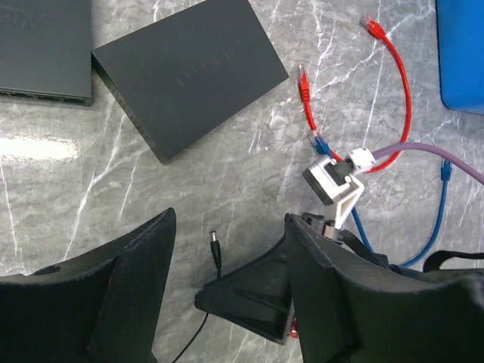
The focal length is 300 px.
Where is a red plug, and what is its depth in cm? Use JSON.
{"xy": [372, 26], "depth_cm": 40.3}
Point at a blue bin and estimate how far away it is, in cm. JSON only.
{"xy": [459, 17], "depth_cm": 46.1}
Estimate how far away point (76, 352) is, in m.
0.07
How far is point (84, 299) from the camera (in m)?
0.07
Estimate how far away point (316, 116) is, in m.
0.36
